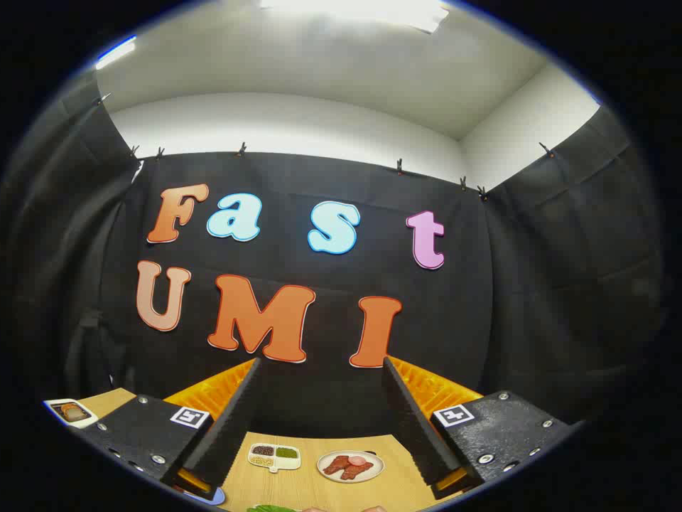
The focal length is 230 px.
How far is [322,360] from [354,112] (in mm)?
2676

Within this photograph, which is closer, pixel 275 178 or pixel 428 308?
pixel 428 308

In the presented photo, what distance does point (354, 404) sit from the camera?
66.6 centimetres

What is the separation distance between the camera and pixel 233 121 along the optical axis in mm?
1765

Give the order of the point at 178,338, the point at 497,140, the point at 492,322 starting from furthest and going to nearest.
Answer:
the point at 497,140, the point at 492,322, the point at 178,338

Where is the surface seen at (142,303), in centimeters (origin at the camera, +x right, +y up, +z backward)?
(-83.4, -22.0, -69.9)

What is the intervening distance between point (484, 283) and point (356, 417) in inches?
33.20

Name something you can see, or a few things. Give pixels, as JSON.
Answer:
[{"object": "desk", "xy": [305, 491]}]

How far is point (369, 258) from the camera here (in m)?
0.892

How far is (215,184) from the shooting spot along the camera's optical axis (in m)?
1.015

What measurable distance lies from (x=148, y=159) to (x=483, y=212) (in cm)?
218.8

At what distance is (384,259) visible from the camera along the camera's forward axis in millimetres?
901

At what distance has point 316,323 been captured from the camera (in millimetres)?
760

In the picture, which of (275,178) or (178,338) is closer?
(178,338)

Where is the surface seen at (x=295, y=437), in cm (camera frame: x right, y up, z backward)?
(-15.3, -75.9, -58.5)

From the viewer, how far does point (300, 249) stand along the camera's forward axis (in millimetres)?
866

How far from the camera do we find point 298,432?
0.596 m

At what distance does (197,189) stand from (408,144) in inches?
82.70
